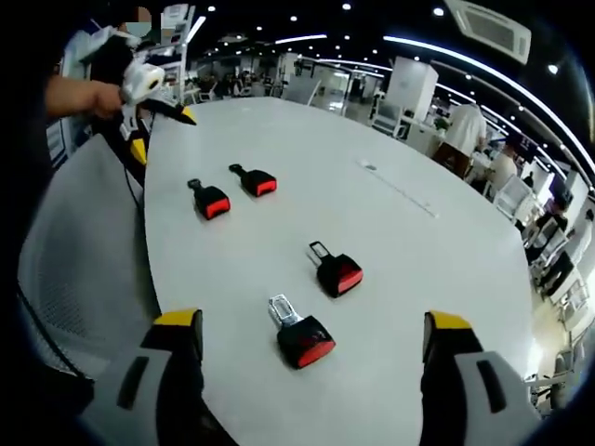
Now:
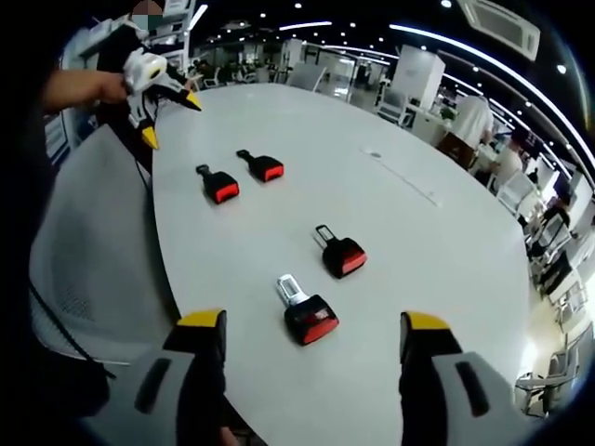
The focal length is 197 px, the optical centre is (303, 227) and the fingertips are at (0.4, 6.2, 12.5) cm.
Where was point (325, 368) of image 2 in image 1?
[322, 391]
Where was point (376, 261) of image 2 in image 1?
[372, 277]
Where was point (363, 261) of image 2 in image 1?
[360, 279]
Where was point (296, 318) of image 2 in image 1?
[289, 340]
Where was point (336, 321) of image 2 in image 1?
[332, 343]
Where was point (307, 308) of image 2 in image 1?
[301, 329]
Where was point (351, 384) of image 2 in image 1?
[351, 406]
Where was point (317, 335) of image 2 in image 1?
[312, 358]
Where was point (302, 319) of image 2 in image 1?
[296, 342]
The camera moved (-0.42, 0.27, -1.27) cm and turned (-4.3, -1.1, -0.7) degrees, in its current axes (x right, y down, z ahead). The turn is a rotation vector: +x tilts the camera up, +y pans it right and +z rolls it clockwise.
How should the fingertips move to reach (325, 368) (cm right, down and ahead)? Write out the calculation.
Match in image 1: (322, 391)
Lens distortion: too large to triangulate
Depth ≈ 17.5 cm
Right of the camera ≈ 2.4 cm
Down from the camera ≈ 15.6 cm
From the fingertips = (right, down, depth) − fingertips = (2.4, 15.6, 17.5) − (0.4, 6.2, 12.5) = (2.0, 9.4, 5.0) cm
Between the fingers? no
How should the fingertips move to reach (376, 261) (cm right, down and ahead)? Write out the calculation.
Match in image 1: (372, 277)
Lens distortion: small
Without the rotation = (372, 277) rotated by (4.3, 1.1, 0.7) degrees = (375, 263)
Parallax in y = 263 − 261 = 2 px, too small to triangulate
Depth ≈ 28.5 cm
Right of the camera ≈ 11.1 cm
Down from the camera ≈ 5.3 cm
From the fingertips = (right, down, depth) − fingertips = (11.1, 5.3, 28.5) − (0.4, 6.2, 12.5) = (10.7, -0.9, 16.0) cm
Between the fingers? no
